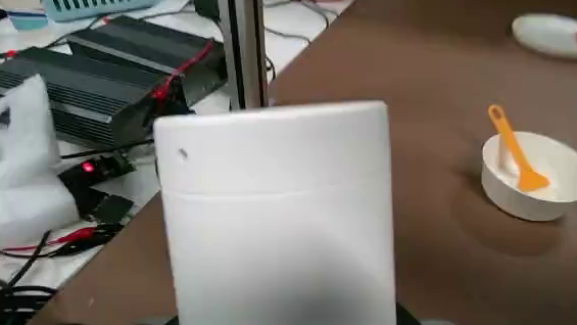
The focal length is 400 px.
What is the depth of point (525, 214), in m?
0.432
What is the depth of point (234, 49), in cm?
48.5
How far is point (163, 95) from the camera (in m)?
0.526
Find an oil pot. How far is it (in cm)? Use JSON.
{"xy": [285, 237], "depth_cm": 8.2}
